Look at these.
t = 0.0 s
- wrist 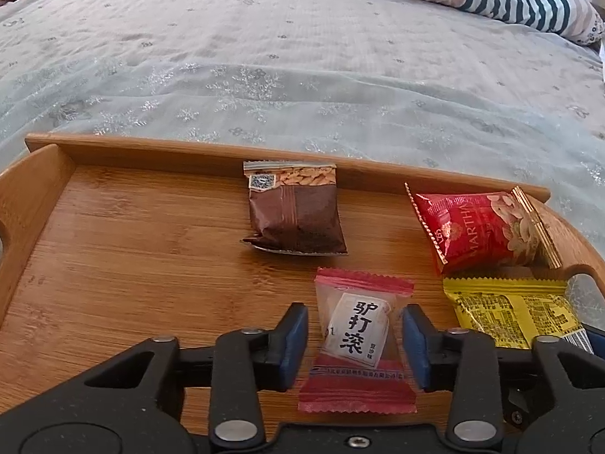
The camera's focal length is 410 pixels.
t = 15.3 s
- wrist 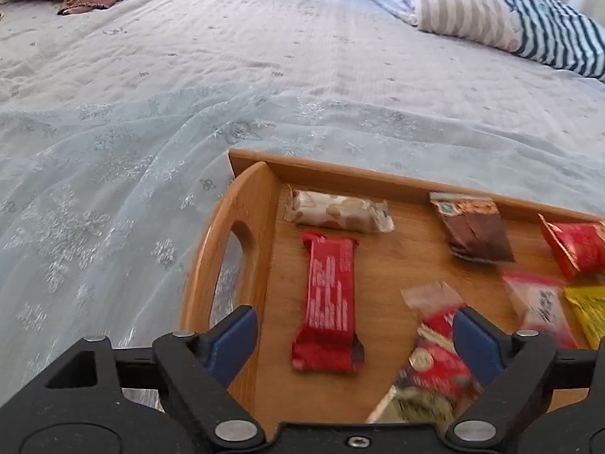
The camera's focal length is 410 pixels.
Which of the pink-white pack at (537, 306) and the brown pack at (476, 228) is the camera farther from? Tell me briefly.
The brown pack.

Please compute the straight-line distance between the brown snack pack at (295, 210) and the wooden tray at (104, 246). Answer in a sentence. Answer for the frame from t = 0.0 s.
I'd say 105 millimetres.

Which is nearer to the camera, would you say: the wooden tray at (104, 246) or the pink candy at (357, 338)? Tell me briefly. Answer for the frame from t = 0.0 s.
the pink candy

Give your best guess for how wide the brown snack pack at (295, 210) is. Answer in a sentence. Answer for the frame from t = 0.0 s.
I'd put it at 47 millimetres.

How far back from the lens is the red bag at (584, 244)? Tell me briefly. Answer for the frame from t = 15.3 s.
Roughly 289 millimetres from the viewpoint.

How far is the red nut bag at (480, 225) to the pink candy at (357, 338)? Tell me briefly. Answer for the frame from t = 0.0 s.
About 98 millimetres, straight-line.

